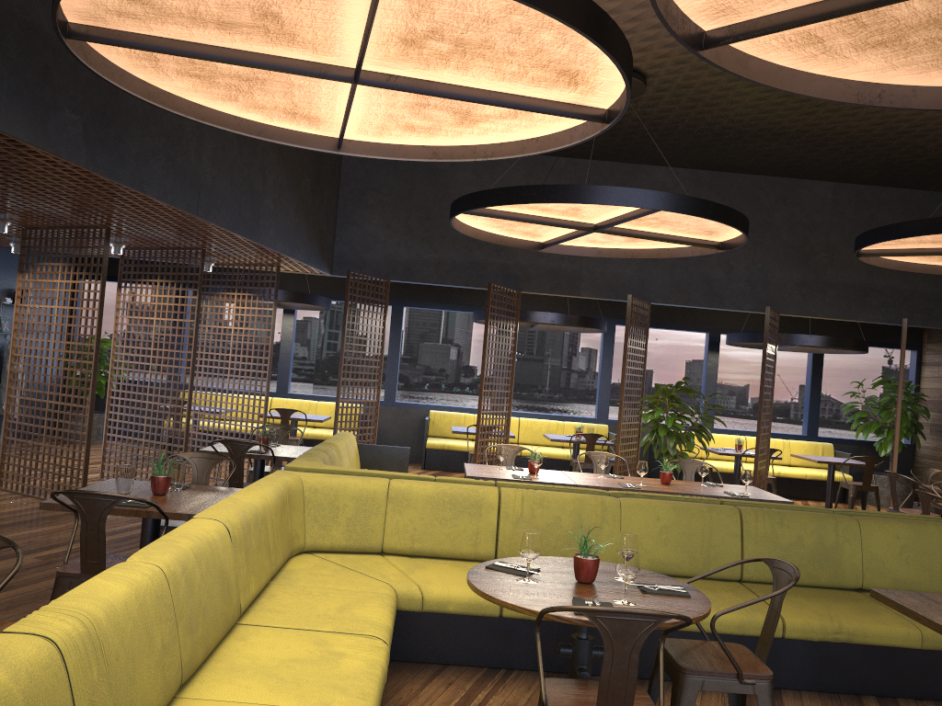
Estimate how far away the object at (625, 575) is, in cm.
319.8
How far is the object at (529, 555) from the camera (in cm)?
341.0
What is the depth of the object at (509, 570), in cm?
357.9
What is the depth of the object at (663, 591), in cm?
344.1
